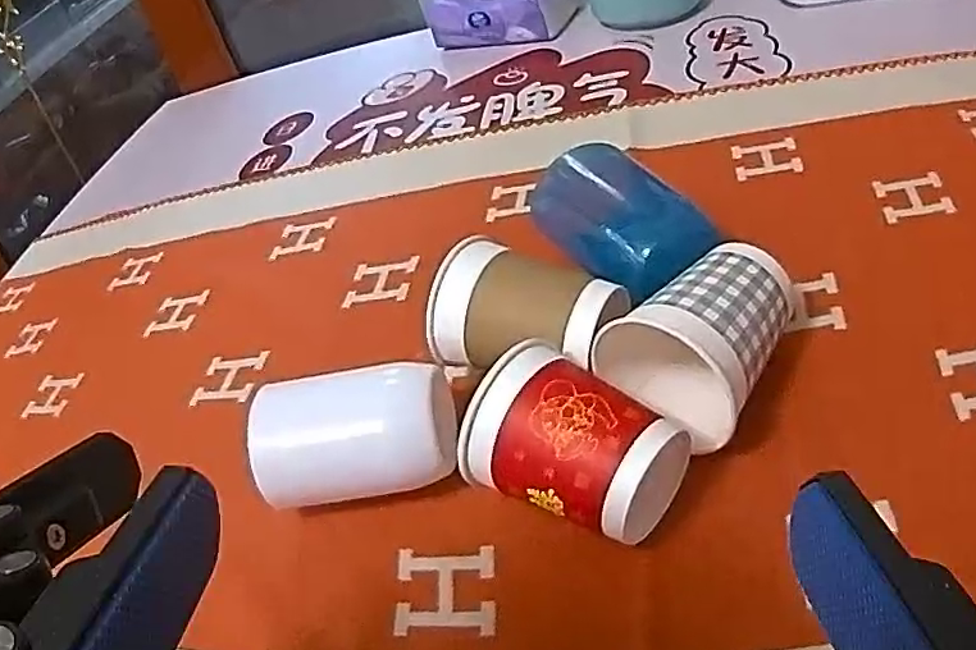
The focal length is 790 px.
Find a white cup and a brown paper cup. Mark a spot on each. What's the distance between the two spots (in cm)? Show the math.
White cup: at (352, 449), depth: about 36.6 cm
Brown paper cup: at (519, 302), depth: about 40.0 cm
Difference across the image: about 10.6 cm
Depth difference = 40.0 - 36.6 = 3.4 cm
Total distance = sqrt(difference across the image^2 + depth difference^2) = sqrt(10.6^2 + 3.4^2) = 11.1 cm
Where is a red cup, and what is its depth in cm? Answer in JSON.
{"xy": [574, 449], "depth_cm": 31.8}
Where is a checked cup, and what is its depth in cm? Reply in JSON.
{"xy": [696, 334], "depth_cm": 33.2}
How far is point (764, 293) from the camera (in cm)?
36.7
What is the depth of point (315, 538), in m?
0.386
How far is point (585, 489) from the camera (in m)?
0.313
